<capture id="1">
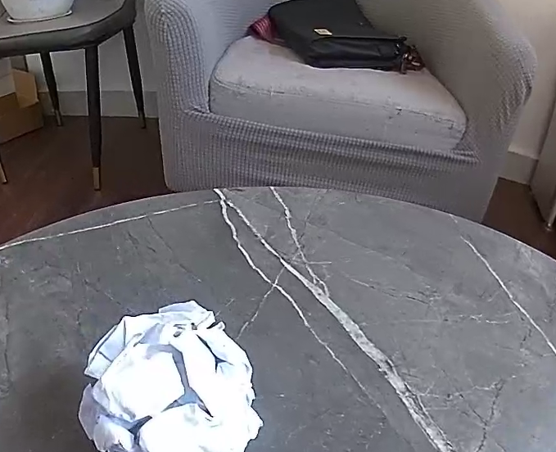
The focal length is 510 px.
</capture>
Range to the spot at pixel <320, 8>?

Somewhere near 116.2 centimetres.

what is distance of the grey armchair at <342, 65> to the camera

Close to 101.3 centimetres.

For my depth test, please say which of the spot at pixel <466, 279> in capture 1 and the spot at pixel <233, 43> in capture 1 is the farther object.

The spot at pixel <233, 43> in capture 1 is further away.

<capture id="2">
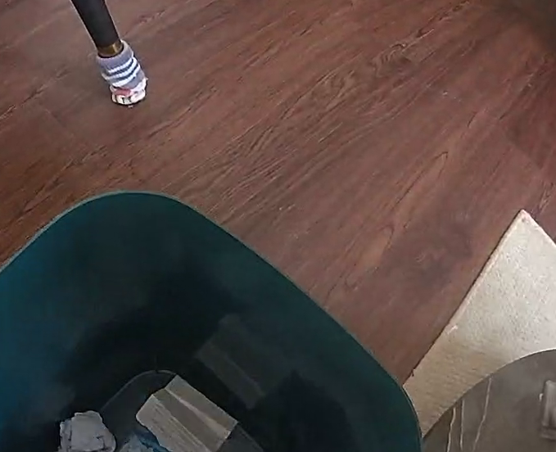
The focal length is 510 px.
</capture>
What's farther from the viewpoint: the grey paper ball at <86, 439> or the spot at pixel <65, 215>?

Farther: the grey paper ball at <86, 439>

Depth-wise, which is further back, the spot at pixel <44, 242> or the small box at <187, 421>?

The small box at <187, 421> is more distant.

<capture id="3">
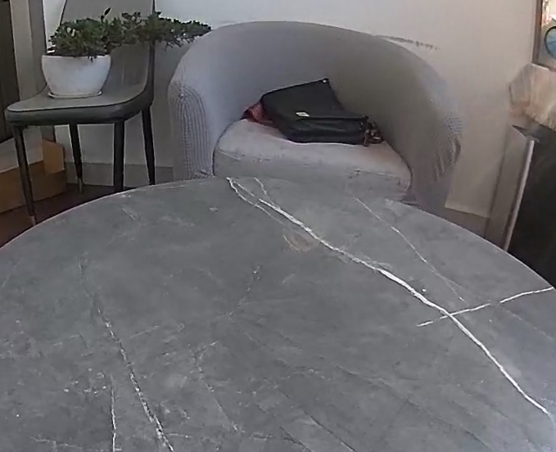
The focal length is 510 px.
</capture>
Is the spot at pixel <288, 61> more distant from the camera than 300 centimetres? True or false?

false

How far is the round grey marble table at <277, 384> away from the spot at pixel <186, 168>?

Estimated: 101.5 centimetres.

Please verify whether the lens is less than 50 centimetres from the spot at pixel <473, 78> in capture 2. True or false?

false

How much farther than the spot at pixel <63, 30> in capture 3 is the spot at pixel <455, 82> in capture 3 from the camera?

About 31.9 centimetres.

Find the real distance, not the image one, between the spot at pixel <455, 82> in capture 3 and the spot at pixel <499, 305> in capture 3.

Just about 148.7 centimetres.

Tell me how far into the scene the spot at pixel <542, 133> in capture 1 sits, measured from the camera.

Depth: 143.4 centimetres.

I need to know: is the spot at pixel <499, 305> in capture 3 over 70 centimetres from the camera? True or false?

false

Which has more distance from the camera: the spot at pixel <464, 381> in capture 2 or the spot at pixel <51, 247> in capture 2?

The spot at pixel <464, 381> in capture 2 is the more distant one.

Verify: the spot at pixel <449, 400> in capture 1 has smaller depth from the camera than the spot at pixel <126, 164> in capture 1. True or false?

true

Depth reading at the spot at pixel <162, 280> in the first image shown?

Roughly 20.2 centimetres.

